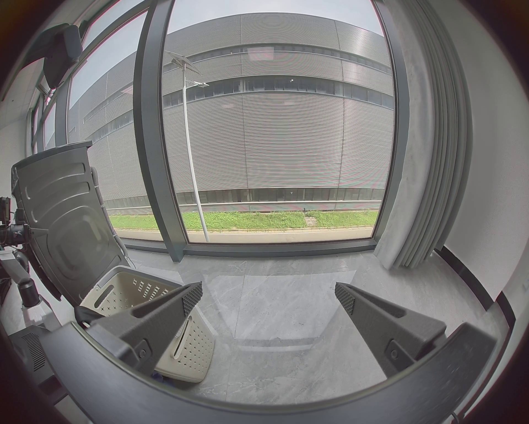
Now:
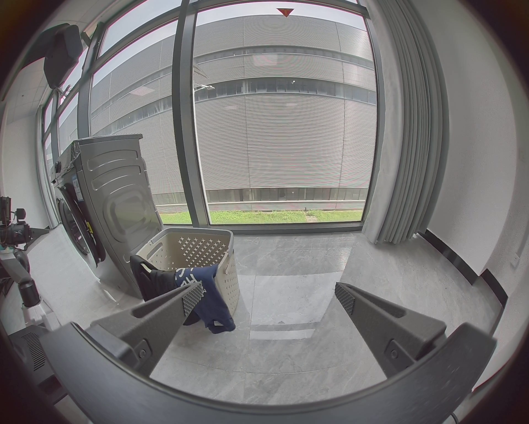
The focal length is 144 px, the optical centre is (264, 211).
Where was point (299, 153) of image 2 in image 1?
[297, 154]
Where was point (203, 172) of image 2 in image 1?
[175, 180]
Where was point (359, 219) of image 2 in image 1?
[368, 232]
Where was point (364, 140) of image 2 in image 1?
[380, 139]
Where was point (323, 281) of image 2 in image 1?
[326, 331]
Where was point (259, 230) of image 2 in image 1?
[247, 252]
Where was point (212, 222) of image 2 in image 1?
[191, 240]
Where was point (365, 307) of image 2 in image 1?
on the gripper
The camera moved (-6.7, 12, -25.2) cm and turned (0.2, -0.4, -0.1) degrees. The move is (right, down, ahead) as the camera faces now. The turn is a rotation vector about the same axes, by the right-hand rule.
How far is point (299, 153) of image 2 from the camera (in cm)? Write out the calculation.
Match in image 1: (297, 154)
Lens distortion: small
Without the rotation = (297, 154) rotated by (-0.2, 0.4, 0.1) degrees = (298, 155)
Disparity in y = 155 − 153 = 2 px, too small to triangulate
Depth ≈ 99.5 cm
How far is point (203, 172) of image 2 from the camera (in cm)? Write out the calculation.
Match in image 1: (175, 180)
Lens distortion: too large to triangulate
Depth ≈ 106.5 cm
